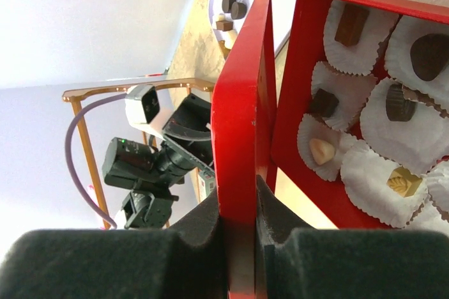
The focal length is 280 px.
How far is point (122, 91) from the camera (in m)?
0.632
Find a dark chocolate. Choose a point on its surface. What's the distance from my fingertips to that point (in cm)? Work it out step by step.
Where the fingertips would meet: at (242, 178), depth ≈ 15.0 cm
Dark chocolate: at (434, 49), depth ≈ 20.6 cm
Ahead = object depth − fingertip depth = 20.6 − 15.0 = 5.6 cm
Right of the fingertips ≈ 14.4 cm
Down from the fingertips ≈ -9.1 cm
Straight-line distance = √(ahead² + right² + down²) = √(5.6² + 14.4² + (-9.1)²) = 17.9 cm
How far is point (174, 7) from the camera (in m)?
0.697
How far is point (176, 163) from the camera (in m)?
0.410
